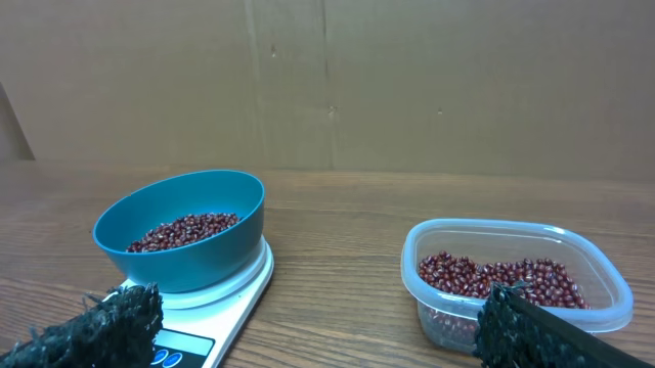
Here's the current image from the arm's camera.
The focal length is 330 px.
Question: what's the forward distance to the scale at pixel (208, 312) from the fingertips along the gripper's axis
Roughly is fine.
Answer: Moving straight along its axis, the tool tip reaches the level of the scale at pixel (208, 312) after 16 centimetres.

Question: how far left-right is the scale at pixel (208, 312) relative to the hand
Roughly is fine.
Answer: The left-right offset of the scale at pixel (208, 312) with respect to the end effector is 11 centimetres left.

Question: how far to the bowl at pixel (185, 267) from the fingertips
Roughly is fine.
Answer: Straight-line range from the fingertips to the bowl at pixel (185, 267): 23 centimetres.

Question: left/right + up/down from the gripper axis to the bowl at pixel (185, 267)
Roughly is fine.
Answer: In gripper coordinates, pointing the fingers straight at the bowl at pixel (185, 267) calls for a shift of 12 centimetres left and 11 centimetres down.

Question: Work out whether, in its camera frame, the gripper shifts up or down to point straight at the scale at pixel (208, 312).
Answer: The gripper, to aim squarely at the scale at pixel (208, 312), must move in the image down.

